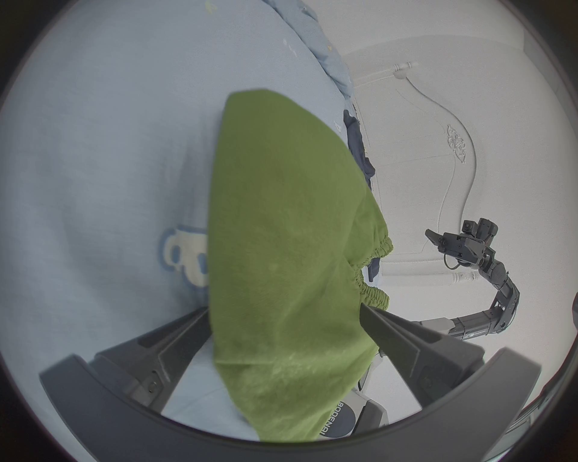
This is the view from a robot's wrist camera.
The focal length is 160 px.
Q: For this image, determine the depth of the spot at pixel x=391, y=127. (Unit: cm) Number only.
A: 71.7
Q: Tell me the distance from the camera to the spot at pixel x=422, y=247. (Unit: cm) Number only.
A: 64.4
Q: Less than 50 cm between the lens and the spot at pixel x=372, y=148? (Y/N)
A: N.
